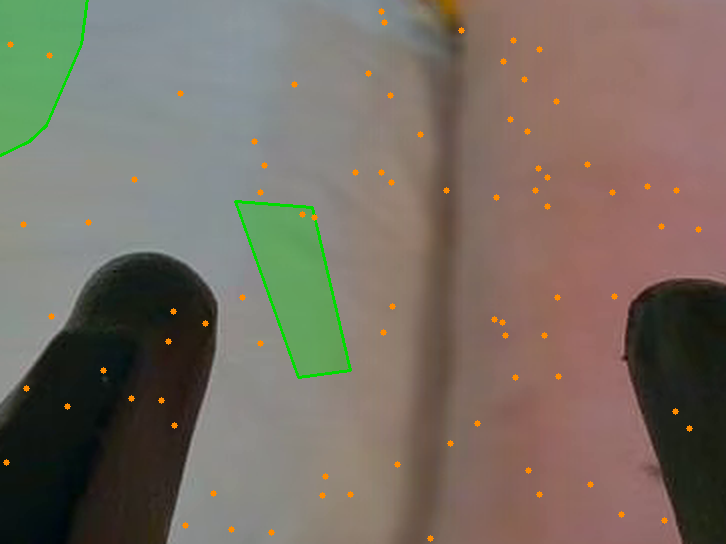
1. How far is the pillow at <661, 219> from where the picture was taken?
approx. 23.7 cm
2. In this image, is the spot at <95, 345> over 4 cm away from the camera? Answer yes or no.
yes
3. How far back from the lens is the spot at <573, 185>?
approx. 26.3 cm
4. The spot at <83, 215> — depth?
approx. 30.3 cm
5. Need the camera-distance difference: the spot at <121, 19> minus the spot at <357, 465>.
approx. 9.2 cm
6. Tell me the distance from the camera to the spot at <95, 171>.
approx. 31.8 cm
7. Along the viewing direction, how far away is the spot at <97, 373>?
approx. 7.3 cm
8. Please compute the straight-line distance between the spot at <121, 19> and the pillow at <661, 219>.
approx. 26.3 cm
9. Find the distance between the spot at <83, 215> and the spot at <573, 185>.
approx. 17.6 cm
